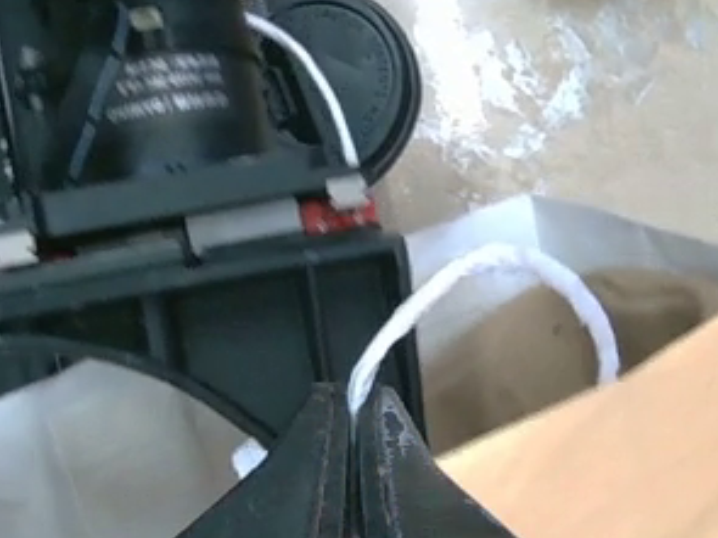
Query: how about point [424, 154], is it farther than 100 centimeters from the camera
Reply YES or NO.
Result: NO
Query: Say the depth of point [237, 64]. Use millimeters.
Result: 251 millimeters
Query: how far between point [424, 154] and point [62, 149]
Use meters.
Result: 0.264 meters
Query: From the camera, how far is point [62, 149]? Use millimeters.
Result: 238 millimeters
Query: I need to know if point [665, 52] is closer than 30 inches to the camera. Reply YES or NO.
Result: YES
